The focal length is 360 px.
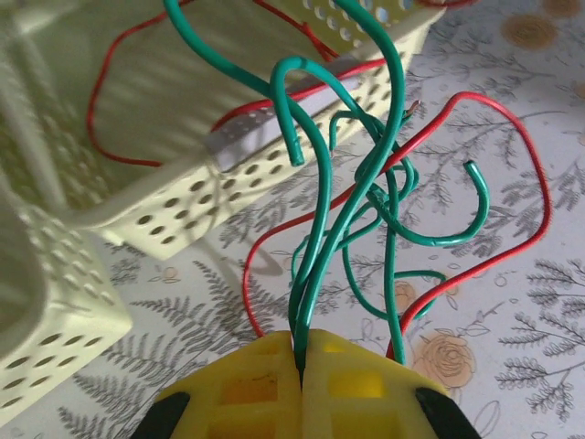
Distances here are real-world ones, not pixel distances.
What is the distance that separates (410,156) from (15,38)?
12.76 inches

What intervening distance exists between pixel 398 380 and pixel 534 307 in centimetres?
16.8

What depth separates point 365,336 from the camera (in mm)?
193

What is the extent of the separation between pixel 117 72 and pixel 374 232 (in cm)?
23.6

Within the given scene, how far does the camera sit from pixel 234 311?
0.667 feet

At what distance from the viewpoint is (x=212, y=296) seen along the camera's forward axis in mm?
208

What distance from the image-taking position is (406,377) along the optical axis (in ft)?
0.220

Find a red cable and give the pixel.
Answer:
[543,182]

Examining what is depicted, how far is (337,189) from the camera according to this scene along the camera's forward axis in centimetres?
22.9

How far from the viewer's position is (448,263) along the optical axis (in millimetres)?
205

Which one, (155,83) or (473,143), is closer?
(473,143)

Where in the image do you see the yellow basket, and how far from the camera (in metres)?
(155, 210), 0.168 metres

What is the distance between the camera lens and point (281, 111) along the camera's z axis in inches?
3.39

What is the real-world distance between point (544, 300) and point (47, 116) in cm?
30.2

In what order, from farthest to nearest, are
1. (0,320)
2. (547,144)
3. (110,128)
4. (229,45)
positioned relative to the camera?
(229,45)
(110,128)
(547,144)
(0,320)

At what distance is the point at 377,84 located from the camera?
0.685ft

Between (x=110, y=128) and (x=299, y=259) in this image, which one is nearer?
(x=299, y=259)

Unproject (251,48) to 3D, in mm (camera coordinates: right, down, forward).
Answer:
(-35, -136, 280)

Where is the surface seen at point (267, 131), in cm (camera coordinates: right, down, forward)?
(-1.2, -3.9, 15.5)
